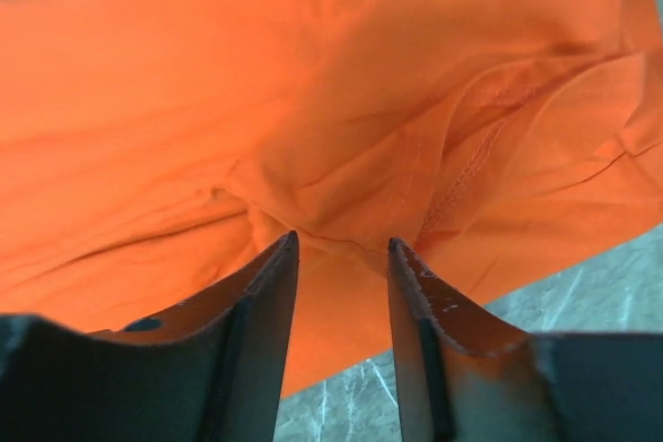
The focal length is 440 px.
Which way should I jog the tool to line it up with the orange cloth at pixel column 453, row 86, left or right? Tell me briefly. right
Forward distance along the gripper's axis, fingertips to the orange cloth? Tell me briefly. About 7.4 cm along the axis.
